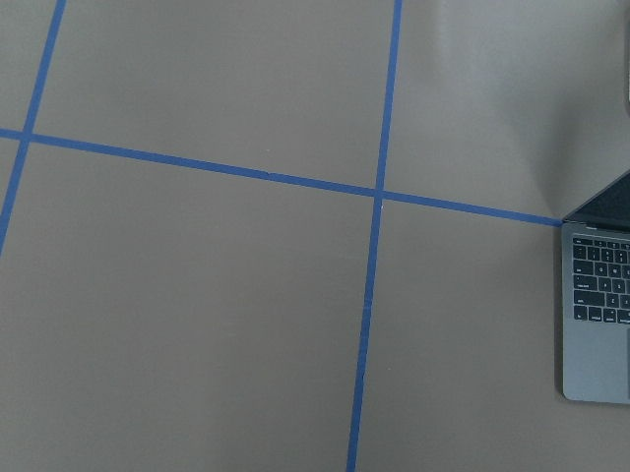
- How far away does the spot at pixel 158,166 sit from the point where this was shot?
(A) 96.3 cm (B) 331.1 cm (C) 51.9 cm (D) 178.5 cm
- (C) 51.9 cm
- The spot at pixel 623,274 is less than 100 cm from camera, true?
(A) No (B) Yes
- (B) Yes
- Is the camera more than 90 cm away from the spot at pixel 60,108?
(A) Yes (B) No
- (B) No
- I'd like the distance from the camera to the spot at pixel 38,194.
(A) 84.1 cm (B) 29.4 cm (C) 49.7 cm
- (C) 49.7 cm
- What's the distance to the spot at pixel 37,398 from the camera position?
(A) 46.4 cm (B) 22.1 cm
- (A) 46.4 cm
